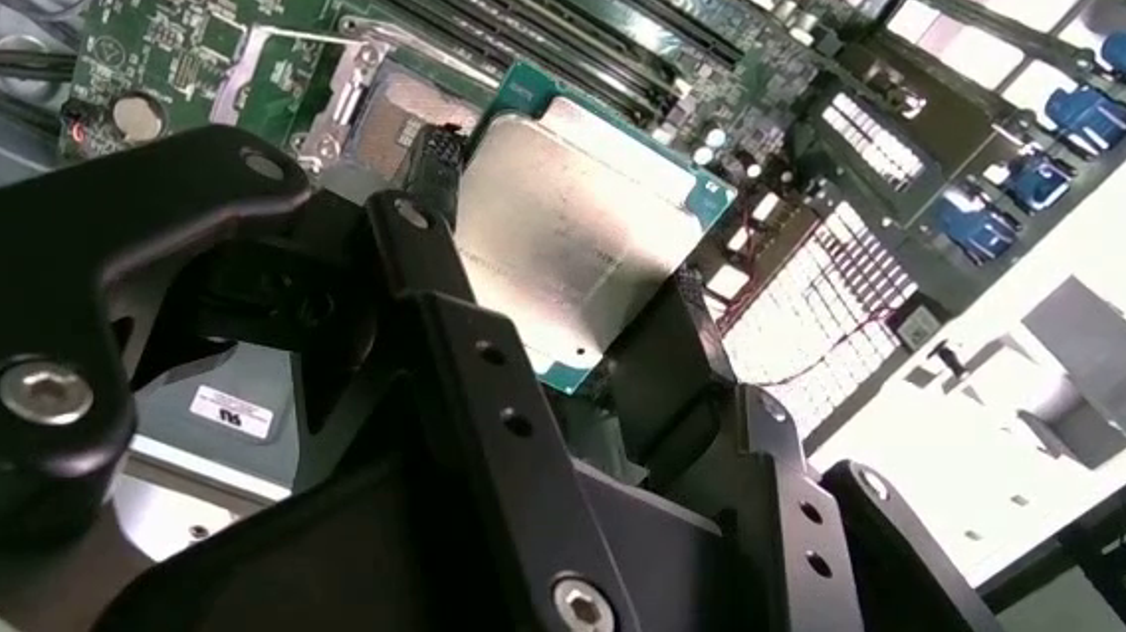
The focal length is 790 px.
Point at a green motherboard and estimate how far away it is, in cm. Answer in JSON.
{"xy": [228, 16], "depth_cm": 31.7}
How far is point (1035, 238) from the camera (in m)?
0.222
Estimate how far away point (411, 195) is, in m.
0.118
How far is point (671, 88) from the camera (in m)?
0.327
